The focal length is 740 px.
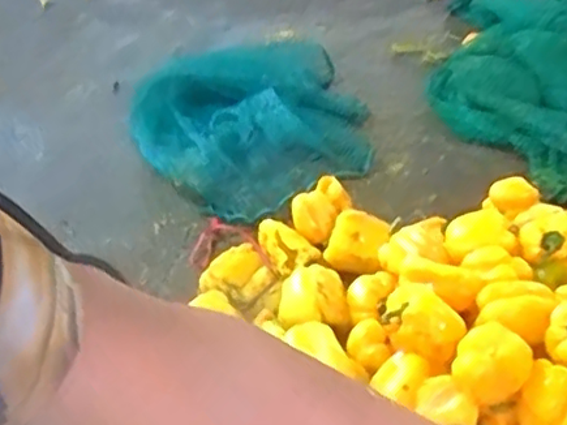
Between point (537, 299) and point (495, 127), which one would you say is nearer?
point (537, 299)

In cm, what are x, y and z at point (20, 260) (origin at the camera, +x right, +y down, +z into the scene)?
(-9.6, 1.7, 26.8)

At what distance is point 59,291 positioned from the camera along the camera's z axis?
0.281 m

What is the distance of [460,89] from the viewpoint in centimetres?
153.4

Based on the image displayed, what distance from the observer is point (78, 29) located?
85.48 inches

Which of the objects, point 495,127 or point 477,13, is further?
point 477,13

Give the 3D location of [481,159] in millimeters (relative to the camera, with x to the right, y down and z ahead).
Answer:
(356, -95, 1352)

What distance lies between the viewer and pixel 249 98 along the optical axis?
1.417 m

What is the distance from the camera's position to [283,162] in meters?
1.324

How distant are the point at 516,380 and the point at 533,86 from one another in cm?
85.7

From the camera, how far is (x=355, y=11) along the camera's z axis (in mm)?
1936

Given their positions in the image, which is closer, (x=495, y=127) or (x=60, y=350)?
(x=60, y=350)

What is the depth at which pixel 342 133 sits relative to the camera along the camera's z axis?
1.367 m

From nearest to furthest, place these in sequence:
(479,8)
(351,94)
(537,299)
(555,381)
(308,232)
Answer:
(555,381)
(537,299)
(308,232)
(351,94)
(479,8)

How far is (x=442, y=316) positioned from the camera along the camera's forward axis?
2.787 feet

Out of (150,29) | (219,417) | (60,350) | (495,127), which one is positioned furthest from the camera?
(150,29)

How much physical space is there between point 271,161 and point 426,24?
73.7 centimetres

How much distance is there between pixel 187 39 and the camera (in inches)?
74.31

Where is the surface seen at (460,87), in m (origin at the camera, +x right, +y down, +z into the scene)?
(0.363, -0.255, 1.540)

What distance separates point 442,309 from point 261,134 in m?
0.606

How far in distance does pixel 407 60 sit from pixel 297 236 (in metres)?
0.789

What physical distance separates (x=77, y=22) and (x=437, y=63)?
1109 mm

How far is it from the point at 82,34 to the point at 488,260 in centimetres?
159.0
